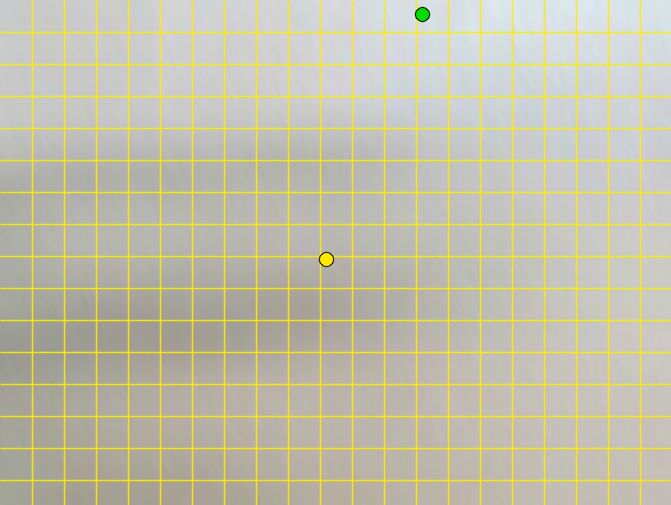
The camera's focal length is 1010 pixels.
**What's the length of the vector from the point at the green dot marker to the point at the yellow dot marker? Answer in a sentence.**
I'd say 0.169m.

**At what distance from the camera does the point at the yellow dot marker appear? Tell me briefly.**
Approximately 0.662m.

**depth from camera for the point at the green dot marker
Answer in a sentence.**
The point at the green dot marker sits about 0.626m away.

